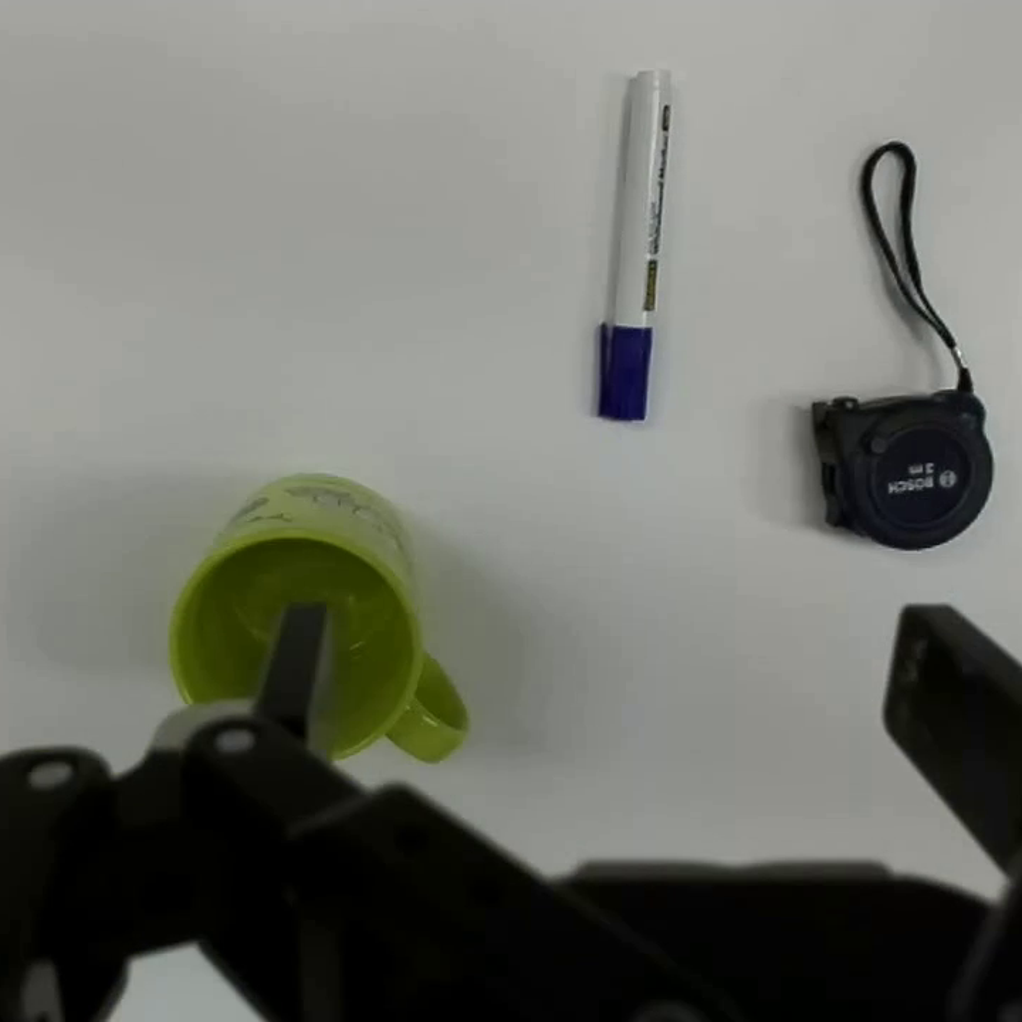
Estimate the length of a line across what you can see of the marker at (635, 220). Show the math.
True size ≈ 13.4 cm
Endpoints: (619, 421), (647, 71)
Size in pixels = sqrt((647 - 619)^2 + (421 - 71)^2) = 351 px
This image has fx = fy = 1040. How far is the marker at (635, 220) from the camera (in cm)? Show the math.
Distance from the camera = focal length * true size / size in pixels = 1040 * 13.4 / 351 = 39.7 cm
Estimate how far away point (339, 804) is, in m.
0.098
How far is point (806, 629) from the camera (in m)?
0.455
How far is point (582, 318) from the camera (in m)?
0.419
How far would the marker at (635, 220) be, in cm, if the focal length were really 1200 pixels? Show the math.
Distance from the camera = focal length * true size / size in pixels = 1200 * 13.4 / 351 = 45.8 cm
